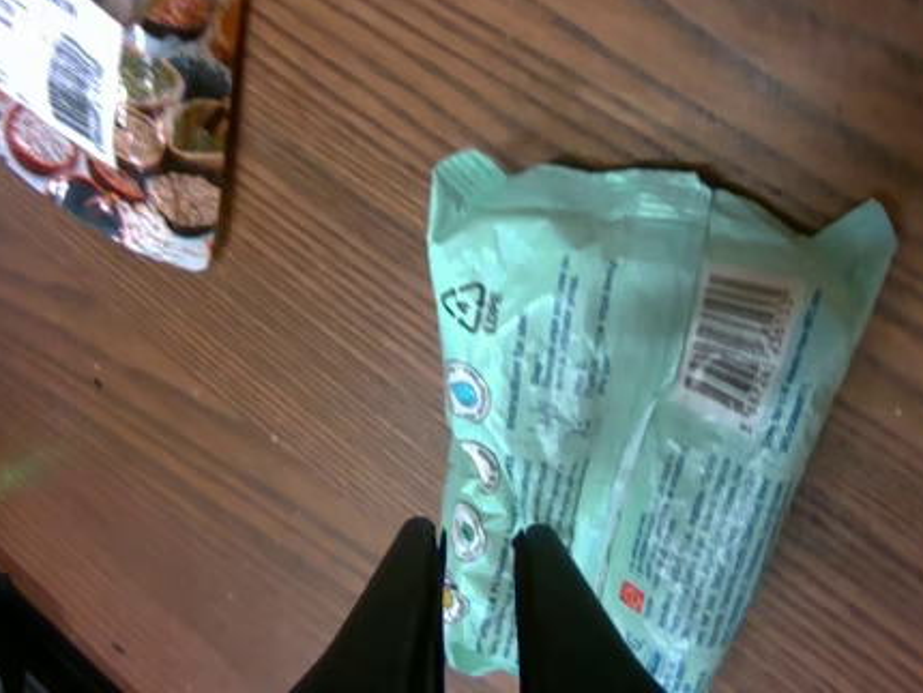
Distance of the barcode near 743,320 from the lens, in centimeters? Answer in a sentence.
The barcode near 743,320 appears at a camera distance of 11.7 centimeters.
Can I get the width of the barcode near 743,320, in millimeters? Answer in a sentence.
A grasp on the barcode near 743,320 requires a jaw opening of about 15 millimeters.
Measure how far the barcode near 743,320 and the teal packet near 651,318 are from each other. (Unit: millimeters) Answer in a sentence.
The straight-line distance between the barcode near 743,320 and the teal packet near 651,318 is 15 millimeters.
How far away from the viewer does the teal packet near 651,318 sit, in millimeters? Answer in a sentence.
The z-distance from the camera to the teal packet near 651,318 is 122 millimeters.
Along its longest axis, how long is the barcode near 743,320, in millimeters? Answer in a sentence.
The real-world length of the barcode near 743,320 comes to approximately 24 millimeters.
